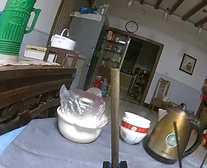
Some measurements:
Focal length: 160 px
Question: From where this photo was taken, how far away is the green thermos near (11,24)?
Answer: 49 cm or so.

Question: When you look at this picture and think about how far things are from the camera, which would you say is nearer, the point at (63,85) or the point at (103,31)?
Answer: The point at (63,85) is nearer the lens.

Question: From this vantage point, how far off is the point at (36,29)?
Answer: Estimated at 200 cm.

Question: I'm wondering how far the point at (86,151) is from the gold kettle near (171,138).
Answer: They're about 31 cm apart.

Question: How far apart, point to point, are the green thermos near (11,24) and the point at (134,84)?
Answer: About 488 cm, straight-line.

Question: what is distance of the plastic bag near (80,121) to the camera
Answer: I'd say 47 cm.

Question: does the gold kettle near (171,138) exceed 20 cm in distance from the camera
Answer: Yes

